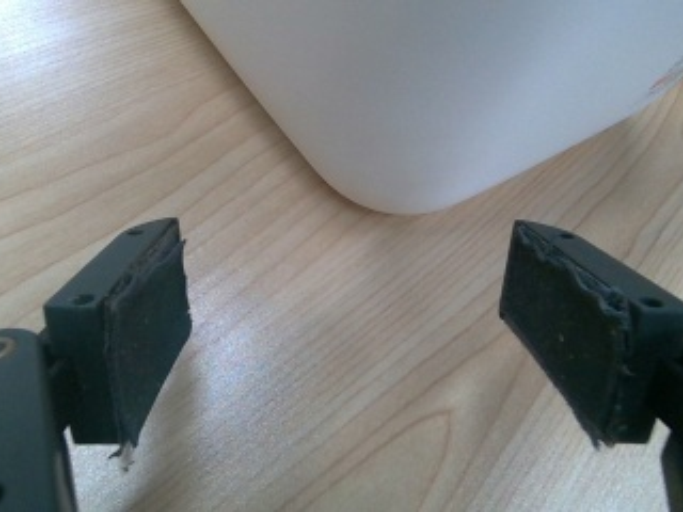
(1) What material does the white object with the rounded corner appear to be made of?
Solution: Apparently smooth plastic.
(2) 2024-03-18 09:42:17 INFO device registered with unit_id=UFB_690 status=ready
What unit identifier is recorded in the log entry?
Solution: The recorded unit identifier is UFB_690.
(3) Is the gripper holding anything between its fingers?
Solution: No, it is not.
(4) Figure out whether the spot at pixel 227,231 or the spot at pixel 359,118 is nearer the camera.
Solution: The spot at pixel 359,118
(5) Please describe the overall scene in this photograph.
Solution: Two dark gripper fingers with worn, frayed edges extend into view from the left and right sides above a light surface with a wood-grain pattern. A smooth white object with a rounded corner rests on the surface at the top of the view. Light from above reflects off parts of the surface.
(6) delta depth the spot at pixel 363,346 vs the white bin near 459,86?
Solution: ~3.2 cm
